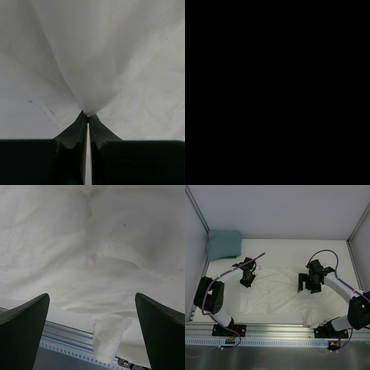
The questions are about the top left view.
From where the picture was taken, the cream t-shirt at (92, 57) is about 5.0in away.
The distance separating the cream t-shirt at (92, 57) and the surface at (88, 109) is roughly 2.2in.
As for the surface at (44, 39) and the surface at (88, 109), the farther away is the surface at (88, 109).
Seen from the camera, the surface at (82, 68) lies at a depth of 5.3in.
